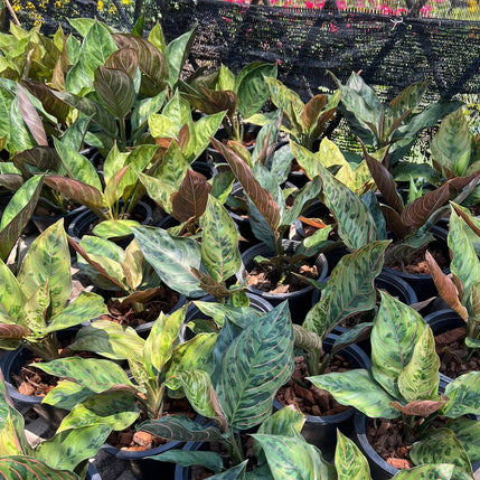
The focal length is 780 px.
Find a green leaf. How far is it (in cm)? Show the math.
Location: (255, 368)
Edges: (229, 425), (284, 303)
Span in pixels = √((284 − 229)² + (425 − 303)²) = 134 px
Actual span ≈ 14.9 cm
Distance from the camera = focal length × actual span ÷ span in pixels = 780 × 14.9 ÷ 134 = 86.7 cm
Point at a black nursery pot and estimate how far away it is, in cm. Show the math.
Location: (332, 422)
Edges: (319, 449), (351, 345)
Span in pixels = √((351 − 319)² + (449 − 345)²) = 109 px
Actual span ≈ 14.3 cm
Distance from the camera = focal length × actual span ÷ span in pixels = 780 × 14.3 ÷ 109 = 102.3 cm
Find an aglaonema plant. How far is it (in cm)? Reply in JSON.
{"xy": [421, 395], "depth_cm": 91.7}
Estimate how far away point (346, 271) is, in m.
1.000
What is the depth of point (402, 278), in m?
1.208
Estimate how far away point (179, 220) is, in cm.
126.8
